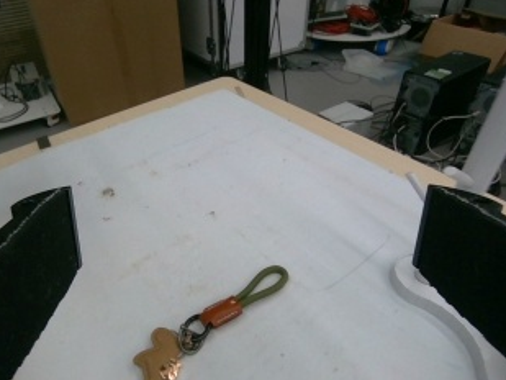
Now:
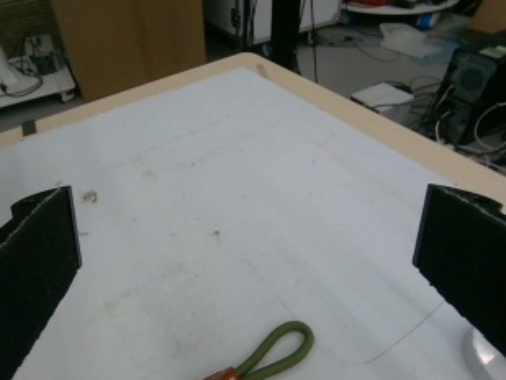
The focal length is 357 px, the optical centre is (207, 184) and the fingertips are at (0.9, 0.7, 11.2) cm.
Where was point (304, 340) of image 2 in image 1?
[281, 277]
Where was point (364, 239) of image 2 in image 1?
[323, 212]
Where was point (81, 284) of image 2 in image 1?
[111, 252]
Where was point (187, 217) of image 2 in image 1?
[188, 203]
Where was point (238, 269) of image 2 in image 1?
[231, 236]
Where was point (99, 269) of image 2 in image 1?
[123, 242]
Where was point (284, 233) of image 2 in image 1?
[263, 210]
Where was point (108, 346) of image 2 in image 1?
[139, 291]
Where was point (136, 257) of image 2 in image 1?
[152, 232]
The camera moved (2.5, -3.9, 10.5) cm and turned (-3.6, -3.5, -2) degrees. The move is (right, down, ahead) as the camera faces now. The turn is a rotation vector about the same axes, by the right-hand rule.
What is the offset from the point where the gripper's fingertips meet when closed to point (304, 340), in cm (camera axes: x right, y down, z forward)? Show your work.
In image 1: (281, 277)
Lens distortion: small
Corrected for the turn = (281, 277) rotated by (3.6, 3.5, 2) degrees = (300, 257)
Shift in y = 257 − 340 = -83 px
Pixels from centre = 257 − 184 = 73 px
Depth = (focal length × move down − pixels from centre × move ahead) ÷ shift = (357 × (-3.9) − 73 × 10.5) ÷ (-83) = (-1392.3 − 766.5) ÷ (-83) = -2158.8 ÷ (-83) = 26.0 cm
Right of the camera ≈ 7.0 cm
Down from the camera ≈ 11.5 cm
Offset = (right, down, depth) − fingertips = (7.0, 11.5, 26.0) − (0.9, 0.7, 11.2) = (6.1, 10.8, 14.8) cm
Would closing now pinch that exact spot? no
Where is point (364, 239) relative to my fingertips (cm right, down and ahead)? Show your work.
In image 1: (323, 212)
Lens distortion: small
Corrected for the turn = (323, 212) rotated by (3.6, 3.5, 2) degrees = (347, 194)
Shift in y = 194 − 239 = -45 px
Pixels from centre = 194 − 184 = 10 px
Depth = (focal length × move down − pixels from centre × move ahead) ÷ shift = (357 × (-3.9) − 10 × 10.5) ÷ (-45) = (-1392.3 − 105) ÷ (-45) = -1497.3 ÷ (-45) = 33.3 cm
Right of the camera = (x − centre x) × depth ÷ focal length = (364 − 207) × 33.3 ÷ 357 = 14.6 cm
Down from the camera = (y − centre y) × depth ÷ focal length = (239 − 184) × 33.3 ÷ 357 = 5.1 cm
Offset = (right, down, depth) − fingertips = (14.6, 5.1, 33.3) − (0.9, 0.7, 11.2) = (13.7, 4.4, 22.1) cm
Would closing now pinch that exact spot? no
